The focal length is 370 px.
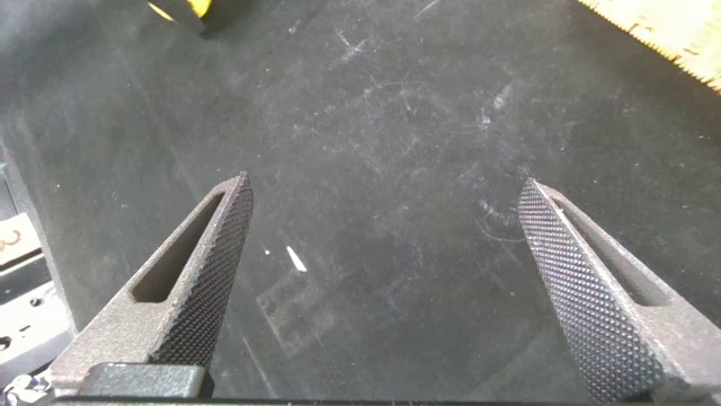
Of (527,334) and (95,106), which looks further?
(95,106)

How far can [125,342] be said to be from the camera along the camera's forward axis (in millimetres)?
74

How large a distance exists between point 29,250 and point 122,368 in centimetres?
42.8

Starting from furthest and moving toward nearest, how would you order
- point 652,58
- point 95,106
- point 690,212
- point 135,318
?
point 95,106 > point 652,58 > point 690,212 > point 135,318

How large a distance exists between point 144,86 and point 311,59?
17.3cm

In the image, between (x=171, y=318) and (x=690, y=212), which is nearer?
(x=171, y=318)

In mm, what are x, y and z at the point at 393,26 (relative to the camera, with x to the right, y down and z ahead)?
(28, -140, 284)

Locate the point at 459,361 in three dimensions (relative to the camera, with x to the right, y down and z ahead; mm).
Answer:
(61, 93, 220)

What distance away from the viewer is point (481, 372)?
214 millimetres

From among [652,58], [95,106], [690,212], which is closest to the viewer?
[690,212]

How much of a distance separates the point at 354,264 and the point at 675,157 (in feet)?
0.670

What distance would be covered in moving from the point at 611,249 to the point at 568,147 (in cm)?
15.5

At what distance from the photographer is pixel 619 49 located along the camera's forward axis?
9.20 inches

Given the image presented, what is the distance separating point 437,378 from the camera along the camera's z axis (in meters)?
0.221

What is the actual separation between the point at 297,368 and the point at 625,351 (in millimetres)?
209

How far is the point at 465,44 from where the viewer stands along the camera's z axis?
0.264 m

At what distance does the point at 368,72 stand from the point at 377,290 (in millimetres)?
163

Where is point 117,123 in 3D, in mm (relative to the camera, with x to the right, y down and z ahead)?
(-230, -80, 348)

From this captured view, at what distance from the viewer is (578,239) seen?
9.9 cm

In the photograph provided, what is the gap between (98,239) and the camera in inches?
12.75

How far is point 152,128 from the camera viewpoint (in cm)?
33.3

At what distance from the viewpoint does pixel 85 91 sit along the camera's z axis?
370mm
